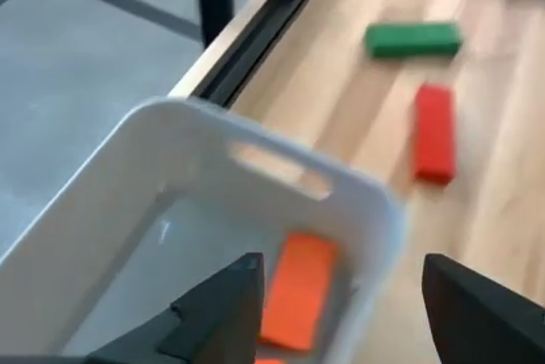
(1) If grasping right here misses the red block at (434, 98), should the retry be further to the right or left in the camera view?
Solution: right
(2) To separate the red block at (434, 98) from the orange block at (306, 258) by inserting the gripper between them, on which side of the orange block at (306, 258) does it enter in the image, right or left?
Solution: right
